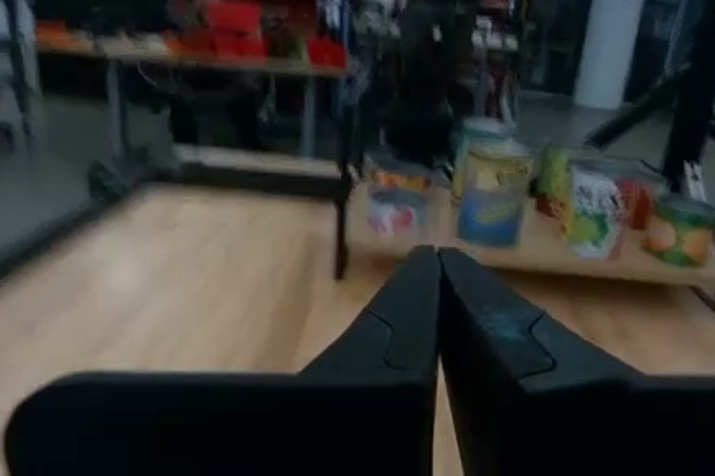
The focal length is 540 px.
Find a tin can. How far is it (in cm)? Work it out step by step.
Location: (681, 229)
Endpoints: (673, 264), (690, 199)
Apparent size = sqrt((690 - 673)**2 + (264 - 199)**2) = 67 px
Actual size ~ 7.1 cm
Distance from the camera = focal length * actual size / apparent size = 540 * 7.1 / 67 = 57.2 cm
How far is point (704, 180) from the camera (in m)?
0.72
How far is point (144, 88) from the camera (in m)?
3.76
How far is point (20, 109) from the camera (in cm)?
378.4
